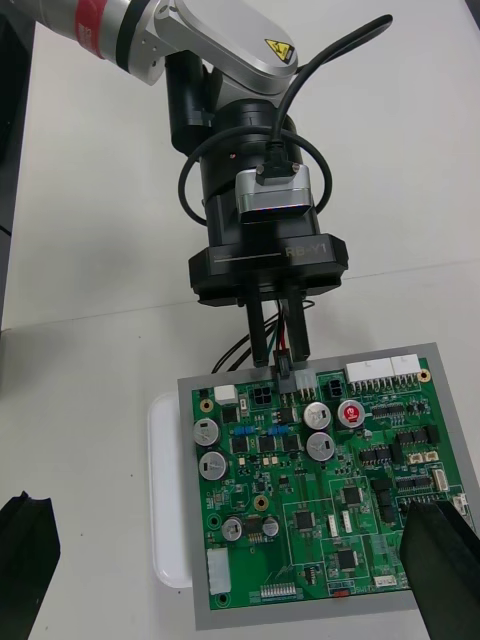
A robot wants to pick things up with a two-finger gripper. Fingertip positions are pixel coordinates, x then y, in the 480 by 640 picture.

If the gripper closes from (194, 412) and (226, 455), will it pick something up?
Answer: No

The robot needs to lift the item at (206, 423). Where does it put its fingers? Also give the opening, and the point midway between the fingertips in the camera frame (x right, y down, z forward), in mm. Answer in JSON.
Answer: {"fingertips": [[183, 432], [236, 434]], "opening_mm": 38, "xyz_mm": [-17, 79, 276]}

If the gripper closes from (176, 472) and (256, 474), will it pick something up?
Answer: Yes

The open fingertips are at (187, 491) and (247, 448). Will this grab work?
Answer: Yes

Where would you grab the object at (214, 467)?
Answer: [[196, 486], [238, 451]]

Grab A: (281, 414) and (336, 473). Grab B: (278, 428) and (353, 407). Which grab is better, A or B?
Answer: A

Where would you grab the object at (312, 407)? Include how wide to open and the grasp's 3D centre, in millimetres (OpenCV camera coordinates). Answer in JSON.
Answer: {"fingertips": [[302, 390], [333, 479]], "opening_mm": 61, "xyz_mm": [56, 76, 267]}

